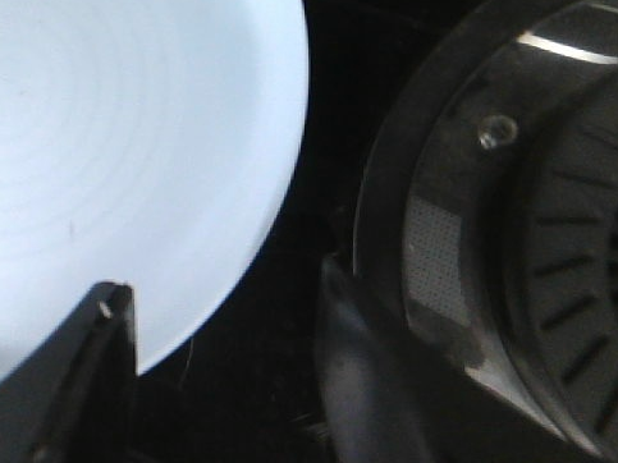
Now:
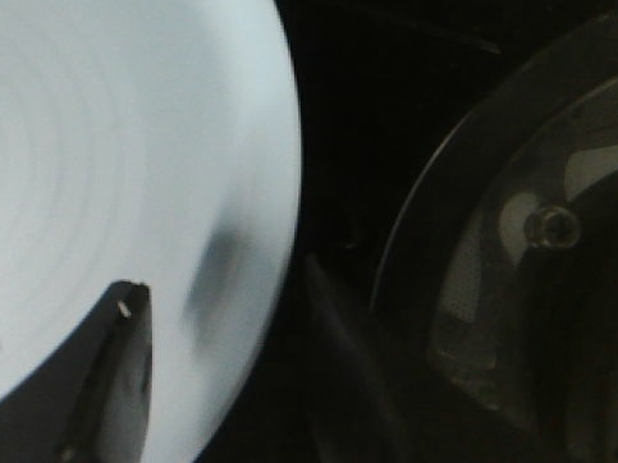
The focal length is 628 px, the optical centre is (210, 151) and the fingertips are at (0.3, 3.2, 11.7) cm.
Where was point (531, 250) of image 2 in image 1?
[481, 147]
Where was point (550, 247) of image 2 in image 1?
[495, 144]
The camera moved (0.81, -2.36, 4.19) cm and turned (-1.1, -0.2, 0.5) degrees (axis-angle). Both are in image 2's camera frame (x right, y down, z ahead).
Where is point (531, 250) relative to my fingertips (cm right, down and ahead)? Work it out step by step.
Same point in image 1: (481, 147)
Lens distortion: small
With the camera's turn undone = (481, 147) rotated by (1.1, 0.2, -0.5) degrees = (484, 133)
Parallax in y = 133 - 250 = -117 px
Pixels from centre = 133 - 151 = -18 px
Depth = (focal length * move down - pixels from centre * move ahead) / parallax = (628 * (-2.36) - (-18) * 4.19) / (-117) = (-1482.08 - (-75.42)) / (-117) = -1406.66 / (-117) = 12.0 cm
Right of the camera = (x - centre x) * depth / focal length = (531 - 210) * 12.0 / 628 = 6.1 cm
Down from the camera = (y - centre y) * depth / focal length = (250 - 151) * 12.0 / 628 = 1.9 cm
Offset = (right, down, depth) - fingertips = (6.1, 1.9, 12.0) - (0.3, 3.2, 11.7) = (5.8, -1.3, 0.3) cm
Between the fingers? no
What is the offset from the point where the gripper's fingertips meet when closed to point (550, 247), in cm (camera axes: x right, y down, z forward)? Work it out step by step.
Same point in image 1: (495, 144)
Lens distortion: small
With the camera's turn undone = (495, 144) rotated by (1.1, 0.2, -0.5) degrees = (498, 129)
Parallax in y = 129 - 247 = -118 px
Pixels from centre = 129 - 151 = -22 px
Depth = (focal length * move down - pixels from centre * move ahead) / parallax = (628 * (-2.36) - (-22) * 4.19) / (-118) = (-1482.08 - (-92.18)) / (-118) = -1389.9 / (-118) = 11.8 cm
Right of the camera = (x - centre x) * depth / focal length = (550 - 210) * 11.8 / 628 = 6.4 cm
Down from the camera = (y - centre y) * depth / focal length = (247 - 151) * 11.8 / 628 = 1.8 cm
Offset = (right, down, depth) - fingertips = (6.4, 1.8, 11.8) - (0.3, 3.2, 11.7) = (6.1, -1.4, 0.1) cm
Between the fingers? no
